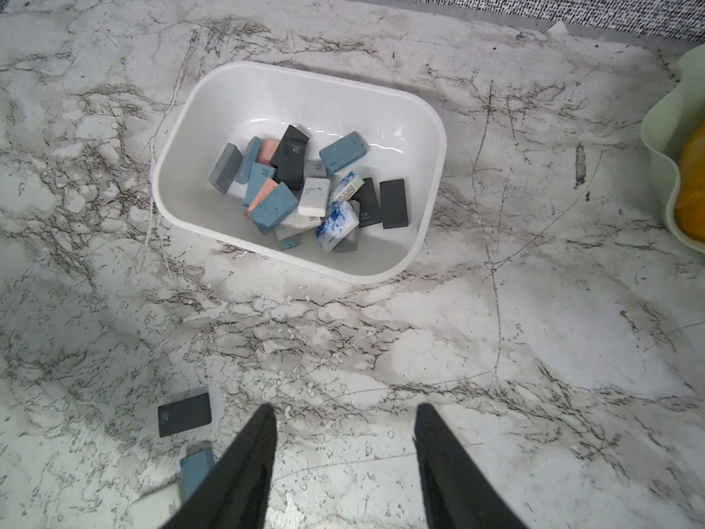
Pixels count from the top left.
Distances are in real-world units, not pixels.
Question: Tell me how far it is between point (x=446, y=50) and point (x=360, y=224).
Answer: 22.8 cm

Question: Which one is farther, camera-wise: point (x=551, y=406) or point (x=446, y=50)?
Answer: point (x=446, y=50)

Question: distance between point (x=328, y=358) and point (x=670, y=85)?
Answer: 43.8 cm

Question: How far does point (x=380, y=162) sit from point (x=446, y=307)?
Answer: 15.5 cm

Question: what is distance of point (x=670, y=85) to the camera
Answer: 30.9 cm

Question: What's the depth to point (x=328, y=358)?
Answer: 28.0 cm

